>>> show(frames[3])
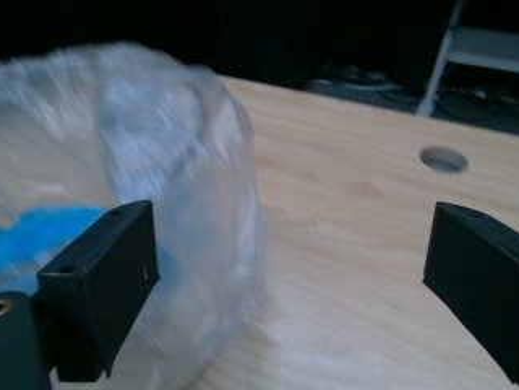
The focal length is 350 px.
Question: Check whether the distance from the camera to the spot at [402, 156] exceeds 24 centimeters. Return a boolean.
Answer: True

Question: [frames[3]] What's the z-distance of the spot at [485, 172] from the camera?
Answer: 36.1 centimeters.

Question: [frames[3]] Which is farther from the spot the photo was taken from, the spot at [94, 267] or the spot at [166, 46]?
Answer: The spot at [166, 46].

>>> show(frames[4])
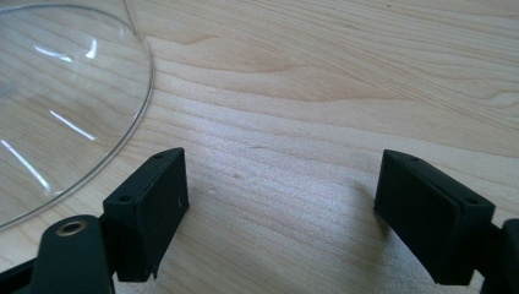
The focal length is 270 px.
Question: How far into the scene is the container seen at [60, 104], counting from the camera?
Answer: 12.5 centimeters.

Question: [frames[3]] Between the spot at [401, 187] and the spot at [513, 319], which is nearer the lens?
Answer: The spot at [513, 319].

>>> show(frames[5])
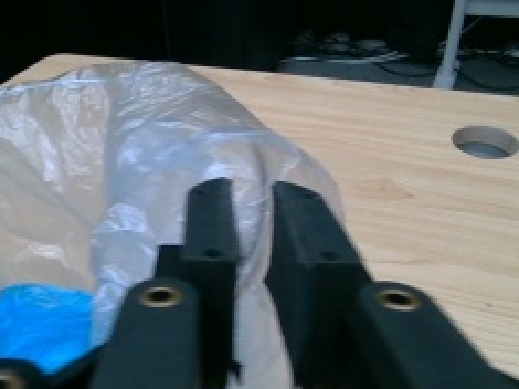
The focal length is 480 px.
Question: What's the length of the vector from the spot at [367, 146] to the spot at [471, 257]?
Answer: 13.6 centimeters.

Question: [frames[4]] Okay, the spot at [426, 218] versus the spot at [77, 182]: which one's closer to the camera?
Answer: The spot at [426, 218].

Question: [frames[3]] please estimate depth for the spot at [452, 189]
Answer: 34.4 centimeters.

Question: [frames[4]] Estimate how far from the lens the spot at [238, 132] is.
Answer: 11.8 centimeters.

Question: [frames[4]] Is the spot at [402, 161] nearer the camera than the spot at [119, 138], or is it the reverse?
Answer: The spot at [402, 161].

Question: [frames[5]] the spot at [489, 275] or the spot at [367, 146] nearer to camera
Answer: The spot at [489, 275].

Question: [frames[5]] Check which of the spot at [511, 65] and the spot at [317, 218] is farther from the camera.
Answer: The spot at [511, 65].

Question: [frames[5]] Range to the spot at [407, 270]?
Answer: 30.9 centimeters.

